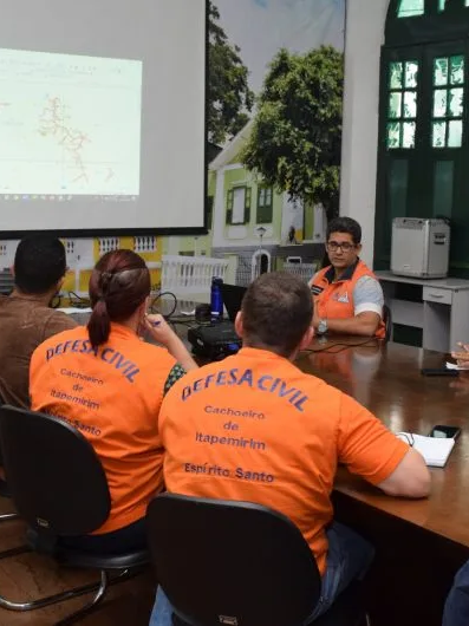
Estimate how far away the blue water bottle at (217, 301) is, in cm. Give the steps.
Endpoints: (215, 276), (216, 320)
Physical span ≈ 22.5 cm
Span in pixels = √((216 − 215)² + (320 − 276)²) = 44 px
Focal length ≈ 890 px
Distance = focal length × physical span ÷ span in pixels = 890 × 22.5 ÷ 44 = 455.1 cm
